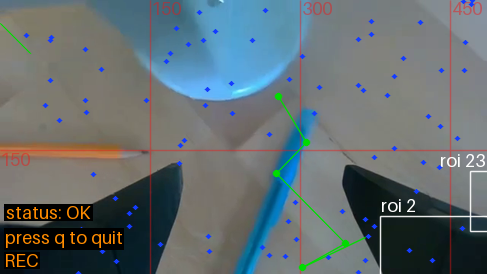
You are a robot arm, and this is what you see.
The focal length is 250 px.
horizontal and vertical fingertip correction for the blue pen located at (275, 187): right 0.3 inches, down 0.8 inches
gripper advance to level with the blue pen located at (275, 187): 0.9 inches
